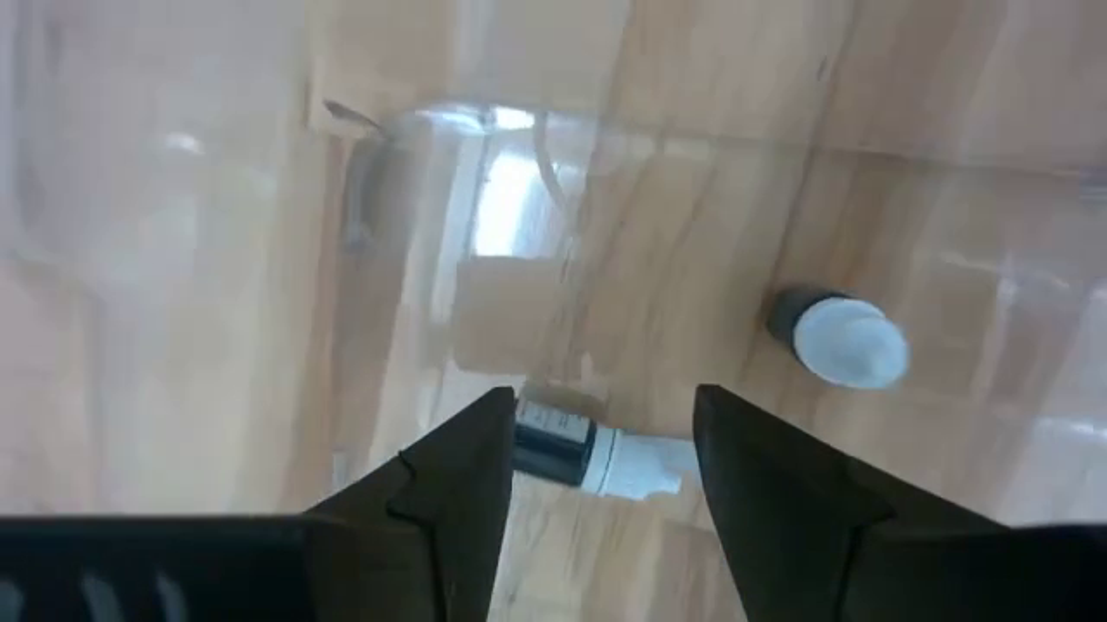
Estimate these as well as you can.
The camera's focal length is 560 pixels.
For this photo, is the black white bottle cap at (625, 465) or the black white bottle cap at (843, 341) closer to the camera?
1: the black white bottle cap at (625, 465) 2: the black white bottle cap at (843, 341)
2
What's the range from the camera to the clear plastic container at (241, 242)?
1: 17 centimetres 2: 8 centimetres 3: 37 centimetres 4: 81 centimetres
1
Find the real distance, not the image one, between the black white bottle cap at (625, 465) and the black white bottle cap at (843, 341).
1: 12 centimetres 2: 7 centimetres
2
